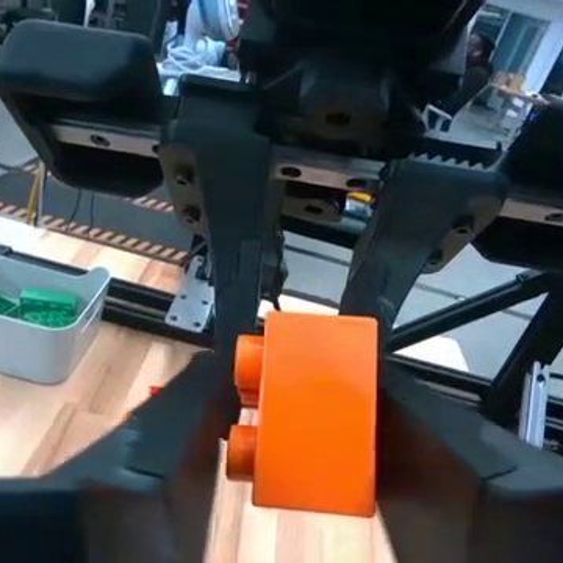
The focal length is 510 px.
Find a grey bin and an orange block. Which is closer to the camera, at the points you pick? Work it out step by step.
Grey bin: pixel (52, 351), depth ≈ 50.7 cm
Orange block: pixel (318, 410), depth ≈ 8.6 cm
Compare the depths: 8.6 < 50.7
Closer: orange block
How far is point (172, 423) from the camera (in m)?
0.073
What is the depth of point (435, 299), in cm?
283.5
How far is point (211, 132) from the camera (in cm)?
13.1
